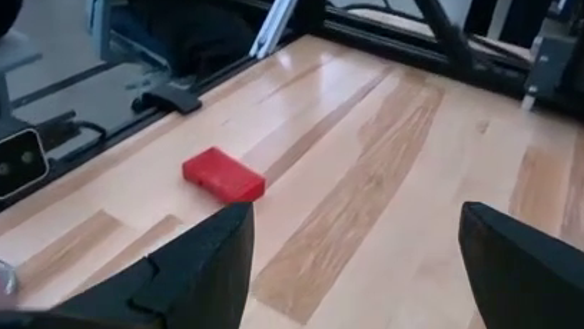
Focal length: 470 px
* **distance between the block at (x=225, y=173) and the spot at pixel (x=351, y=248) (millimeters):** 115
* **camera-to-spot at pixel (x=351, y=248) distance (millimeters):** 341
* **depth reading for the block at (x=225, y=173) (millimeters):** 375
* **range the spot at pixel (x=447, y=190) to the spot at pixel (x=412, y=229) (millimeters):** 63
